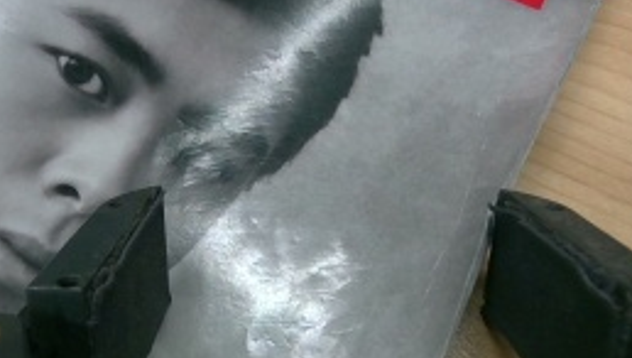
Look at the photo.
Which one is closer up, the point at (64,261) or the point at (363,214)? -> the point at (64,261)
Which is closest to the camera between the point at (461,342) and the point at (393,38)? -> the point at (461,342)
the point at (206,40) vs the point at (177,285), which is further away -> the point at (206,40)
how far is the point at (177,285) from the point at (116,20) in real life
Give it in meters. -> 0.076 m
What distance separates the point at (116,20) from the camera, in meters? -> 0.132 m
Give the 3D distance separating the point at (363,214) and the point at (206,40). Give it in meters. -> 0.059 m
